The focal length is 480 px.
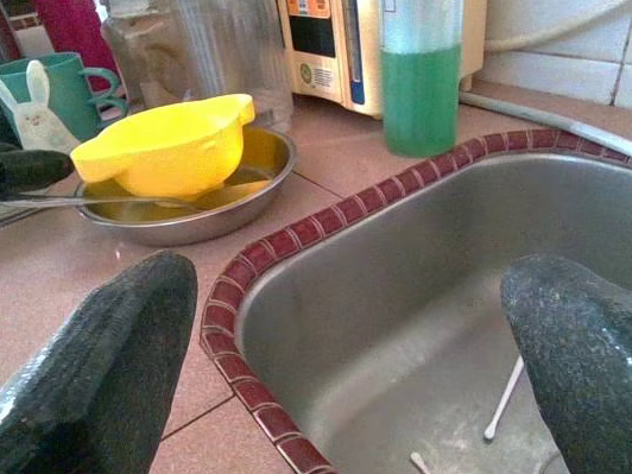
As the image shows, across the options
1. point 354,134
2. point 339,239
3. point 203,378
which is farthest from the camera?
point 354,134

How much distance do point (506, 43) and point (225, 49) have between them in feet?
0.89

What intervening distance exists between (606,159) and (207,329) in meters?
0.31

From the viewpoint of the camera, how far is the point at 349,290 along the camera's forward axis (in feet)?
1.15

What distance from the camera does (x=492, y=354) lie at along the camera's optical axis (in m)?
0.40

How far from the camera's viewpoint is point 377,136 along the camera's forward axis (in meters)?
0.42

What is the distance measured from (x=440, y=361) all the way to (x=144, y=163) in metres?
0.28

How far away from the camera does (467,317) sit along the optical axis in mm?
428

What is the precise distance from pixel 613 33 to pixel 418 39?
0.612 ft

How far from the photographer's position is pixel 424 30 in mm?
330

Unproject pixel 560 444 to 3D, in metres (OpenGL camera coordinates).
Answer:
(0.041, -0.035, -0.080)

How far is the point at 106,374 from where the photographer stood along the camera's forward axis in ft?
0.20

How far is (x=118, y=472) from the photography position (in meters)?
0.07

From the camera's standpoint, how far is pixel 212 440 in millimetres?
190

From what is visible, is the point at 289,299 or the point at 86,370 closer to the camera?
the point at 86,370

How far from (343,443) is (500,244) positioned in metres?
0.22

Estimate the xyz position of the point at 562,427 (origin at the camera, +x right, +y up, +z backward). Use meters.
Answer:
(0.041, -0.032, -0.079)

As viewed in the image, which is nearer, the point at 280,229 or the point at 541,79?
the point at 280,229

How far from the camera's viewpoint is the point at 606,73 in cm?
41.1

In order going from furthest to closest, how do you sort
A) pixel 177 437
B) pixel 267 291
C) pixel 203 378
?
pixel 267 291
pixel 203 378
pixel 177 437

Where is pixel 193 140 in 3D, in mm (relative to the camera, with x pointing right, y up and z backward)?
(-81, 64, -314)

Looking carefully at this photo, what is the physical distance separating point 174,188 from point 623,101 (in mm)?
379

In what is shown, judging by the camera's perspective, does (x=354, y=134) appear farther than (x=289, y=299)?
Yes
